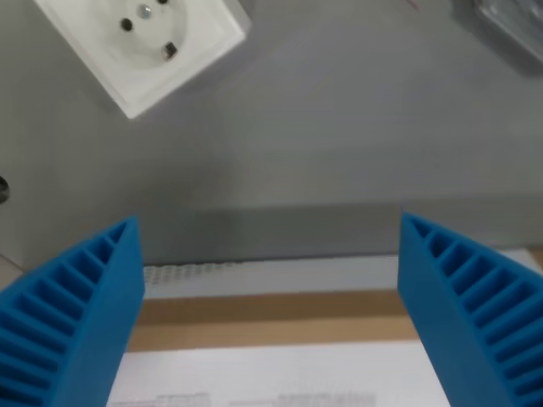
Please report the distance between the lens and the spot at <396, 187>. Measure in cm. Roughly is fine.
34 centimeters
From this vantage point, how far off is the spot at <336, 14>, in cm? Roughly is fine.
30 centimeters
Please tell me the depth of the spot at <377, 65> as seen from the camera. Measure in cm. Roughly is fine.
31 centimeters
